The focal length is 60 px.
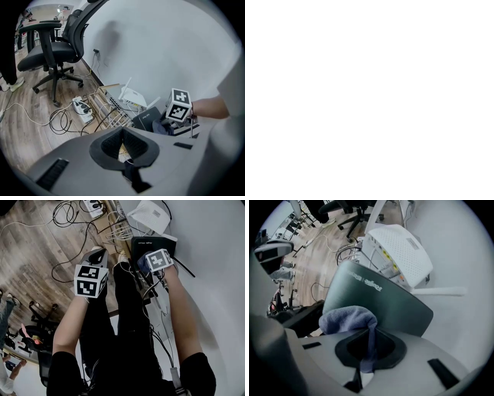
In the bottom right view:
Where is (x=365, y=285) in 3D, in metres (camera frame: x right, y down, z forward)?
(-0.013, -0.022, 0.097)

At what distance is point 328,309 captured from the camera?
0.10 meters

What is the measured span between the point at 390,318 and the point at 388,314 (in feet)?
0.04

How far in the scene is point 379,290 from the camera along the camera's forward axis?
0.10 meters

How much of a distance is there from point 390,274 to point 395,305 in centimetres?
7.5

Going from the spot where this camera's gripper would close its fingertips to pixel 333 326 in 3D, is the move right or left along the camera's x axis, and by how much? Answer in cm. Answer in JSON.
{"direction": "left", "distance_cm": 7.2}

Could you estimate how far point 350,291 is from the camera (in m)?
0.10

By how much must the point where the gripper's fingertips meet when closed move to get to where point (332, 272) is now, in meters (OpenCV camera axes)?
(-0.437, -0.329, 0.425)

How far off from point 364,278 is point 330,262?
74.3 centimetres

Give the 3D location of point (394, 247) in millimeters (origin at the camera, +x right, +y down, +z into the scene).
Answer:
(48, -114, 101)

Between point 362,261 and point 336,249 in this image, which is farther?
point 336,249

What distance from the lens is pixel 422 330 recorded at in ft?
0.36

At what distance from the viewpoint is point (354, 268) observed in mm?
94

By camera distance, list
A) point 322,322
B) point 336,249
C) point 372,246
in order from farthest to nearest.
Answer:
point 336,249 → point 372,246 → point 322,322

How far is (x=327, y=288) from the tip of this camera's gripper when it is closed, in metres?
0.69

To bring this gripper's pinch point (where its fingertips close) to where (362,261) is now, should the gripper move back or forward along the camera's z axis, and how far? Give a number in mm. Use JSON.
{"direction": "forward", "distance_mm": 32}

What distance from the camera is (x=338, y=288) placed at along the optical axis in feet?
0.32

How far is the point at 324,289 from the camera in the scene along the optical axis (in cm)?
55.5

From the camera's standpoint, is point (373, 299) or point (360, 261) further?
point (360, 261)

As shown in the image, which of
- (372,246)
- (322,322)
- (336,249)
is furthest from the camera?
(336,249)

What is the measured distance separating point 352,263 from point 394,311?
11.8 cm

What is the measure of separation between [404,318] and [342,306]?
12.4 centimetres

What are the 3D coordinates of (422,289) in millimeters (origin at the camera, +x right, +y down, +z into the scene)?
(102, -17, 98)

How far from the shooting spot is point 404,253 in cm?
10.2

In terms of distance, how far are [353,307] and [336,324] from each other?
4.9cm

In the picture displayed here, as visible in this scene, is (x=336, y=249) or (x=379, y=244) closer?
(x=379, y=244)

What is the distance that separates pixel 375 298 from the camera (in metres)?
0.10
